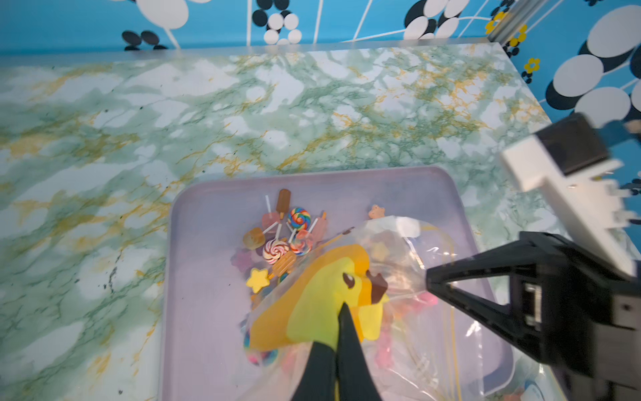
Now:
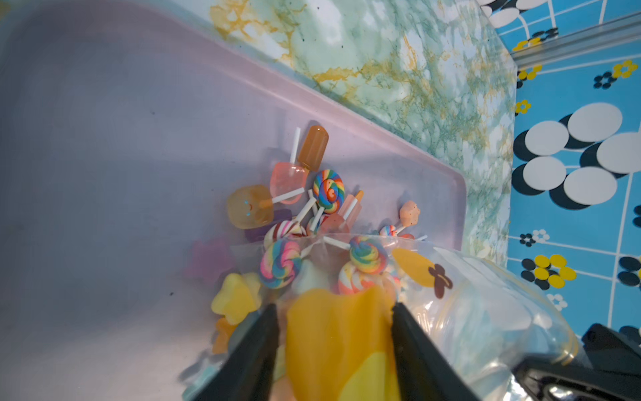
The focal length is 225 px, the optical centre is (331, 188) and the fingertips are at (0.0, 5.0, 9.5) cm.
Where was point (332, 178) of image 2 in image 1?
[299, 211]
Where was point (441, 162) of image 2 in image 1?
[407, 167]
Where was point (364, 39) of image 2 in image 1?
[303, 133]
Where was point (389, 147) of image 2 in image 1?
[342, 179]
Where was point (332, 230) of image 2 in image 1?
[302, 239]
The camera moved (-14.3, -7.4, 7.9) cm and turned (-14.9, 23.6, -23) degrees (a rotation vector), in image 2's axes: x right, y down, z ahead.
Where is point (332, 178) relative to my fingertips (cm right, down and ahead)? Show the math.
Same point in image 1: (299, 211)
Lens distortion: small
Without the rotation = (299, 211) rotated by (14.9, -23.6, 23) degrees = (198, 113)
Disparity in x = 198 - 332 = -134 px
Pixels from centre = 198 - 331 = -133 px
Depth = (focal length * move right - pixels from centre * move ahead) / disparity = (225 * (-14.3) - (-133) * 7.9) / (-134) = (-3217.5 - (-1050.7)) / (-134) = -2166.8 / (-134) = 16.2 cm
Right of the camera = (x - centre x) * depth / focal length = (332 - 331) * 16.2 / 225 = 0.1 cm
Down from the camera = (y - centre y) * depth / focal length = (178 - 188) * 16.2 / 225 = -0.7 cm
Offset = (right, down, depth) - fingertips = (0.1, -0.7, 16.2) - (0.0, 5.0, 9.5) = (0.1, -5.7, 6.7) cm
Between the fingers? no
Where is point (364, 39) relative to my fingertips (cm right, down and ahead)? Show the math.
Same point in image 1: (303, 133)
Lens distortion: small
Without the rotation = (303, 133) rotated by (14.9, -23.6, 23) degrees = (236, 23)
Disparity in x = 236 - 364 = -128 px
Pixels from centre = 236 - 331 = -95 px
Depth = (focal length * move right - pixels from centre * move ahead) / disparity = (225 * (-14.3) - (-95) * 7.9) / (-128) = (-3217.5 - (-750.5)) / (-128) = -2467 / (-128) = 19.3 cm
Right of the camera ~ 2.8 cm
Down from the camera ~ -11.9 cm
Offset = (right, down, depth) - fingertips = (2.8, -11.9, 19.3) - (0.0, 5.0, 9.5) = (2.8, -16.9, 9.8) cm
Between the fingers? no
